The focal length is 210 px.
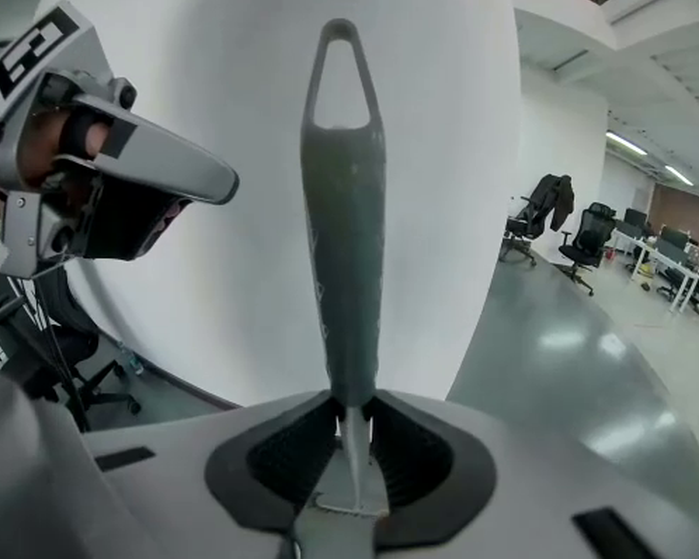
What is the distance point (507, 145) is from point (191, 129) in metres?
0.458

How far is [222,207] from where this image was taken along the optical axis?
12.35 inches

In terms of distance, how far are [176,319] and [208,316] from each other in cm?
17.0

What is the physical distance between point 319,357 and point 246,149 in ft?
1.286

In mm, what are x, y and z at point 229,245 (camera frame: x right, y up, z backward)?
(-213, 62, -345)

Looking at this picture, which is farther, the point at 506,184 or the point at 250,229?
the point at 250,229

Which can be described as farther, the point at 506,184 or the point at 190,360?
the point at 190,360

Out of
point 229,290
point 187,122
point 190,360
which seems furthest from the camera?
point 190,360

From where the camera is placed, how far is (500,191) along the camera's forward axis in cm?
21.0

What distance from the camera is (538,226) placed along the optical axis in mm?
2028

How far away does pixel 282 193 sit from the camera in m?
0.281

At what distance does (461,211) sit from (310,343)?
1.129 feet

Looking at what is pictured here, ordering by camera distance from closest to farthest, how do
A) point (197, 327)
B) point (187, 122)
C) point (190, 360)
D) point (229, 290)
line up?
point (187, 122) < point (229, 290) < point (197, 327) < point (190, 360)

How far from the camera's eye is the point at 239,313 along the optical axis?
42.0 centimetres

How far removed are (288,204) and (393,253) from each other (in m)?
0.163

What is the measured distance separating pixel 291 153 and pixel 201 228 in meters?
0.229

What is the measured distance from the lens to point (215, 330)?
47.7 cm

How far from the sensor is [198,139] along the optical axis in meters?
0.268

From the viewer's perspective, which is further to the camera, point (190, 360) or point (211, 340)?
point (190, 360)

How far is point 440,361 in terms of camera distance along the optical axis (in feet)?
1.129

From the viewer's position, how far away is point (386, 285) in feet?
0.998

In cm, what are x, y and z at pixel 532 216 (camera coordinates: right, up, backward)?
(222.2, 77.3, -204.2)

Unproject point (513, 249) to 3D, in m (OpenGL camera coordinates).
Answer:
(1.960, 0.372, -2.156)
